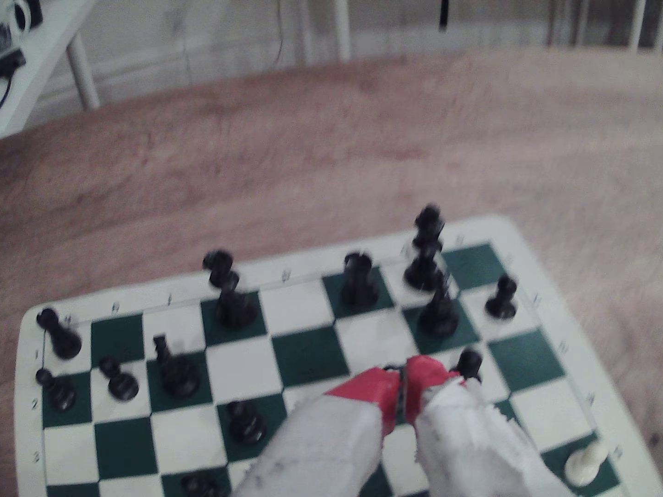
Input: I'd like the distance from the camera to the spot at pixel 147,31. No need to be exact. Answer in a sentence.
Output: Along the camera's viewing axis, the spot at pixel 147,31 is 1756 mm out.
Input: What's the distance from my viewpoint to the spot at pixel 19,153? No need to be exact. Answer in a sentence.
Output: Judging by eye, the spot at pixel 19,153 is 458 mm from the camera.
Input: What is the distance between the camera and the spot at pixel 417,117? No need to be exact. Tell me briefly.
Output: The depth at the spot at pixel 417,117 is 451 mm.
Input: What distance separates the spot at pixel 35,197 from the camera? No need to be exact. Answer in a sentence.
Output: Relative to the camera, the spot at pixel 35,197 sits at a depth of 408 mm.
